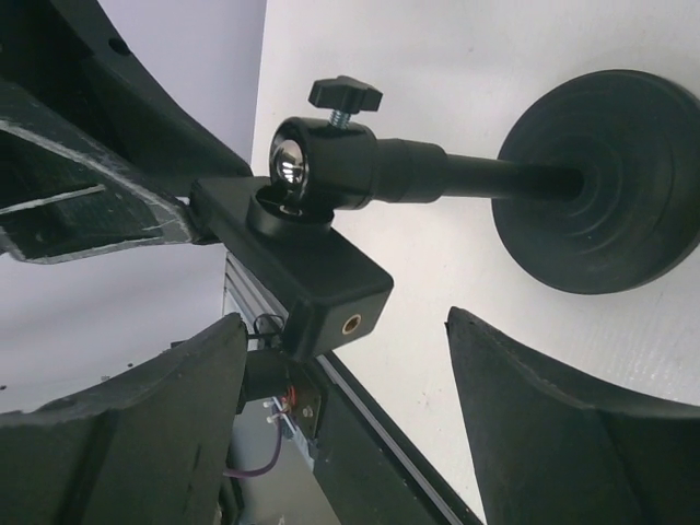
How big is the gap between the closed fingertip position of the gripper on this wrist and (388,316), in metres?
0.234

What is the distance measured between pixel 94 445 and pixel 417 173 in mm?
123

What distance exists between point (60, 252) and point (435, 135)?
0.254 metres

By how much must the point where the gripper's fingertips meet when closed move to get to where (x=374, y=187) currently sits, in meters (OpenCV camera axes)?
(0.009, -0.044, -0.008)

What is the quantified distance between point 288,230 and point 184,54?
62.9 cm

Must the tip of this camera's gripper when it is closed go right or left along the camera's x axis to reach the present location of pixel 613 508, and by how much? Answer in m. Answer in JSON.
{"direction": "right", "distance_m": 0.040}

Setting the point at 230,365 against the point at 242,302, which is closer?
the point at 230,365

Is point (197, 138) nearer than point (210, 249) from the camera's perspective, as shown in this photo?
Yes

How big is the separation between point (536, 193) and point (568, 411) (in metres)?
0.154

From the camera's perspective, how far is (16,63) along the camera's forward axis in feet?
0.499

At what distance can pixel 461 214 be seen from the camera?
0.990 feet

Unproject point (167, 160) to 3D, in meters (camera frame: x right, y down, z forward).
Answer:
(-0.079, -0.047, 0.183)

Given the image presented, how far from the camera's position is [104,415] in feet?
0.217

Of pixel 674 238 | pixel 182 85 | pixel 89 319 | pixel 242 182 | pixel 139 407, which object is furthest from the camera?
pixel 89 319

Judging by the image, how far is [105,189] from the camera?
156 mm

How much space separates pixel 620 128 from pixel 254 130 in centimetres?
58.6

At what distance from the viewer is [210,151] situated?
0.577 feet

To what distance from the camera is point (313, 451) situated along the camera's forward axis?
0.515m

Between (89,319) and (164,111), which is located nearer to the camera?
(164,111)

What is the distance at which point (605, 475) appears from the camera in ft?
0.194

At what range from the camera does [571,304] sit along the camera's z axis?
0.233m

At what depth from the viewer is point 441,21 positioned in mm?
312

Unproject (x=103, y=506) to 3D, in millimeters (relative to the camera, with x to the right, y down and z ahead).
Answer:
(-39, 38, 67)

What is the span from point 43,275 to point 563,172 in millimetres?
744

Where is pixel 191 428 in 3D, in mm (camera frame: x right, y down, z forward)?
(-37, 37, 98)

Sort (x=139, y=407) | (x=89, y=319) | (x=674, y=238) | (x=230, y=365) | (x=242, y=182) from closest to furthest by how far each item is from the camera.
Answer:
(x=139, y=407), (x=230, y=365), (x=242, y=182), (x=674, y=238), (x=89, y=319)

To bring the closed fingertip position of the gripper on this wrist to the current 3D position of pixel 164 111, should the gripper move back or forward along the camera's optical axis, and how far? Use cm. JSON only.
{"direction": "forward", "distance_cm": 2.1}
